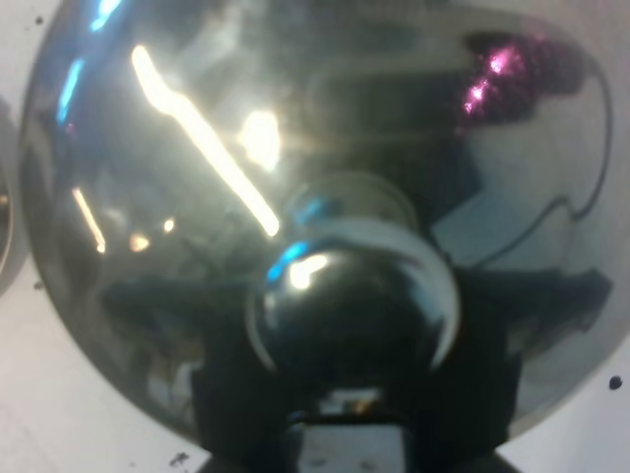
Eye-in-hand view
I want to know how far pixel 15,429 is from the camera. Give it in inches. The depth is 8.5 inches.
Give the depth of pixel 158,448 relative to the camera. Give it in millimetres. Close to 221 millimetres.
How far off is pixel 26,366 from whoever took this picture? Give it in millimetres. Looks like 214 millimetres.
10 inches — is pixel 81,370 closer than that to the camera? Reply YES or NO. YES
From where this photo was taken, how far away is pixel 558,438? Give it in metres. I'd estimate 0.241 metres.
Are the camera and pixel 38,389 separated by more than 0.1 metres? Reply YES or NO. YES
